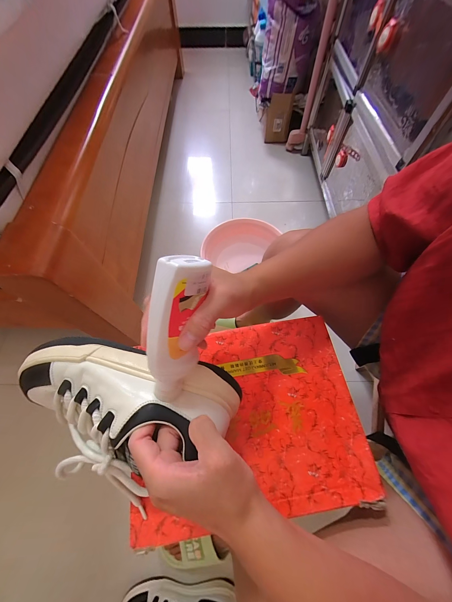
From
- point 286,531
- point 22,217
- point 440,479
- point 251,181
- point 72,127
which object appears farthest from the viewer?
point 251,181

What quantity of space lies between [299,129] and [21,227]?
1.272m

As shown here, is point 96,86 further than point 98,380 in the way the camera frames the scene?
Yes

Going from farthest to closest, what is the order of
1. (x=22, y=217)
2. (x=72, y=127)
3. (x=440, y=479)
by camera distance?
(x=72, y=127), (x=22, y=217), (x=440, y=479)

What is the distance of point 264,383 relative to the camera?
0.311 metres

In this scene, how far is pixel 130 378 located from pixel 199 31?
276.6 cm

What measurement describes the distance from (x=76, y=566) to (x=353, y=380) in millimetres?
1047

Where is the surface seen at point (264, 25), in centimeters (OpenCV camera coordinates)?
(17.8, -127.0, 105.3)

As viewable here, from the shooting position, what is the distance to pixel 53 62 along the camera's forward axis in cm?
57.0

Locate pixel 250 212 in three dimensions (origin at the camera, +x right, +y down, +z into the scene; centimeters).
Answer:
(12.1, -44.6, 115.2)

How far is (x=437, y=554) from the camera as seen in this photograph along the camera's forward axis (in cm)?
22.9

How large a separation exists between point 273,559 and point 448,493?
17.4 cm

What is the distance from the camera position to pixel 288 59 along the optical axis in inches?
38.50

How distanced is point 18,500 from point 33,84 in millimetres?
1247

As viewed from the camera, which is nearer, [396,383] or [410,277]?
[410,277]

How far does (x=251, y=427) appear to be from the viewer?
0.290 metres

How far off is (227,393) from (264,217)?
1.067 metres

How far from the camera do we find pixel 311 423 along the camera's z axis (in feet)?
0.955

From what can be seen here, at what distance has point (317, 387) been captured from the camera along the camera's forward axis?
30.9 centimetres

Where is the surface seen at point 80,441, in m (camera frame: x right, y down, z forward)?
(-0.150, 0.145, 0.236)

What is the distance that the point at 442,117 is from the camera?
16.46 inches

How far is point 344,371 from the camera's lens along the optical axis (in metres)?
0.738

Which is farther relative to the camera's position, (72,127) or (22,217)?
(72,127)
